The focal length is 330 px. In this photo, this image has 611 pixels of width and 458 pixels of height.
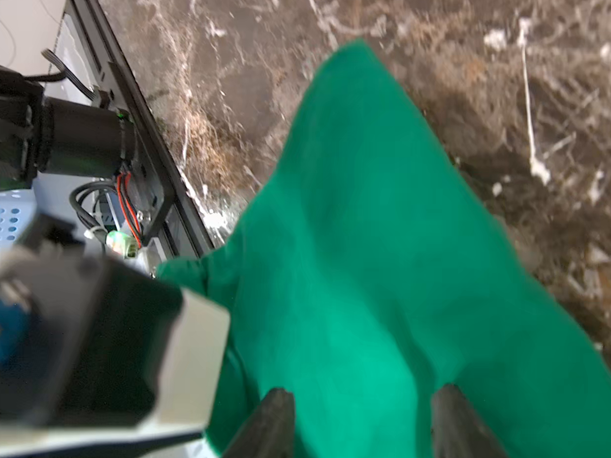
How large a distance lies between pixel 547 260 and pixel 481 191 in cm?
3.6

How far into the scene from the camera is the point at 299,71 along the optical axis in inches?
8.18

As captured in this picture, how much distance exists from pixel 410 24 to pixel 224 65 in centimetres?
15.8

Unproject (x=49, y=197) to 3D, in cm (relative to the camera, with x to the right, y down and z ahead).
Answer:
(-35.9, -4.5, 54.6)

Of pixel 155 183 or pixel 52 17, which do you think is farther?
pixel 52 17

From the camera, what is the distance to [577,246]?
109 mm

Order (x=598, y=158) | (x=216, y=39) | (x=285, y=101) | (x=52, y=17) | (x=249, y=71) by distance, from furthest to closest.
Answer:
(x=52, y=17), (x=216, y=39), (x=249, y=71), (x=285, y=101), (x=598, y=158)

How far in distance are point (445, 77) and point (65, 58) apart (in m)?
0.552

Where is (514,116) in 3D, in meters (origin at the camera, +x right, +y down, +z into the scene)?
(0.086, -0.043, 0.122)

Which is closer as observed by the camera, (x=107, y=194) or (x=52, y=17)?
(x=107, y=194)

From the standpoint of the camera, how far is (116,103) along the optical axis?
37.4 centimetres

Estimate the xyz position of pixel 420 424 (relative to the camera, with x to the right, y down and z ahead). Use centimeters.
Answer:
(4.3, 6.6, 11.8)

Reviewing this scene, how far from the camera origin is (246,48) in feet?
0.800

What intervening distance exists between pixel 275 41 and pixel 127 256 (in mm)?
222

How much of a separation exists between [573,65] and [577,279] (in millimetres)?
75

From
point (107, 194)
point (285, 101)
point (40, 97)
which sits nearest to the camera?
point (285, 101)

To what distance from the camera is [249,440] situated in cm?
7.8

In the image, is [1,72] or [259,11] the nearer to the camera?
[259,11]

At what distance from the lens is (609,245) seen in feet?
0.334

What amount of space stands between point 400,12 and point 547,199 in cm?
11.1

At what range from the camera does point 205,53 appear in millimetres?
282

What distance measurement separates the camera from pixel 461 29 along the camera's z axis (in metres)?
0.136

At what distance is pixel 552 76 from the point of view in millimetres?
112
